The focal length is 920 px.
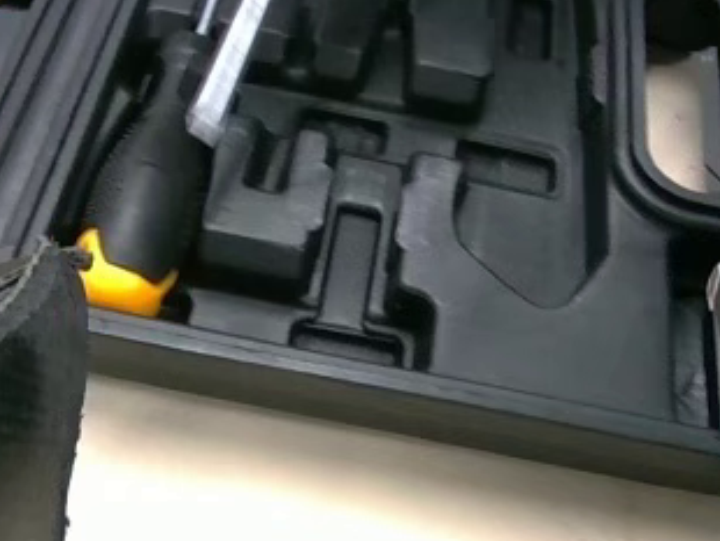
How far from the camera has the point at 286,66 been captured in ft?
0.855

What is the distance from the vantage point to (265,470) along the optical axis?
21.7cm

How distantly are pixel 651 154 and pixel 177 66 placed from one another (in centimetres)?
13.6

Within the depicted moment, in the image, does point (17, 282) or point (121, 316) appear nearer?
point (17, 282)

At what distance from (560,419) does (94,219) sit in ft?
0.384

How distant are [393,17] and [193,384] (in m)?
0.131

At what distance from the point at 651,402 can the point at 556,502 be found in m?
0.034

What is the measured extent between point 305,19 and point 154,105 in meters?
0.059

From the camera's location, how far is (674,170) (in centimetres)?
26.6

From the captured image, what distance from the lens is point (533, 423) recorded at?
204 mm

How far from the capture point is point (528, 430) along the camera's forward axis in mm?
207

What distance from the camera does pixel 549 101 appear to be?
0.281m

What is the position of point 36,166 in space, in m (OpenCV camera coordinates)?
(-0.075, -0.024, 0.213)

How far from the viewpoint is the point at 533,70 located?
0.287 m

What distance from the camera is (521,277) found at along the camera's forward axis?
0.801 ft

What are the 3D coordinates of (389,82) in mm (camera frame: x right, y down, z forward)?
(8, -54, 271)

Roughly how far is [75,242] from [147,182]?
0.074 ft

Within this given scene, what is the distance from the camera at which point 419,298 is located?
222mm

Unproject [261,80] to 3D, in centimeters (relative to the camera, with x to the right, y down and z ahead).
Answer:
(-2.8, -5.3, 26.1)

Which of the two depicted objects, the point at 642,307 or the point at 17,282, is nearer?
the point at 17,282
